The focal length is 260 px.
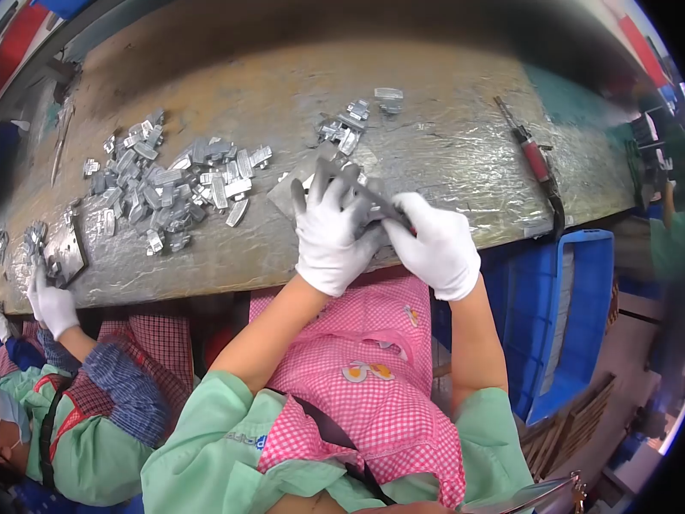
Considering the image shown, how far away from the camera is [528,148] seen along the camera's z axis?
14.99 inches

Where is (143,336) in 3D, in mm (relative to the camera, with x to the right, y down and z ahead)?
(-494, 208, 498)

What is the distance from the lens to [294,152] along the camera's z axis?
372mm

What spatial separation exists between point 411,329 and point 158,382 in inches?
22.57

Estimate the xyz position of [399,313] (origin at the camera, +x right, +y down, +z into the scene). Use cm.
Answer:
(9.8, 9.7, 43.8)

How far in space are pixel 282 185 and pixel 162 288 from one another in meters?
0.268

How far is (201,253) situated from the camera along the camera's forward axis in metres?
0.368

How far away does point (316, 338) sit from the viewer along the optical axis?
1.363 feet

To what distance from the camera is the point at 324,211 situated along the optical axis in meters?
0.283

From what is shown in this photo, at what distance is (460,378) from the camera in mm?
315

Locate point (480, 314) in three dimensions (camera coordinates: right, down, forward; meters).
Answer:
(0.163, 0.067, 0.272)

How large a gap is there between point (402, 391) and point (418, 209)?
199mm

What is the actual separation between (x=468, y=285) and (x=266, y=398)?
0.787 feet

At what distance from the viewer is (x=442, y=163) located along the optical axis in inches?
15.24

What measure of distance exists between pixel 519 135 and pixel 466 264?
0.350m

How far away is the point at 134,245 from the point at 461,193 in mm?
567

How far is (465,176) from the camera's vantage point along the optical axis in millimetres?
391

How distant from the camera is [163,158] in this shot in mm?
351
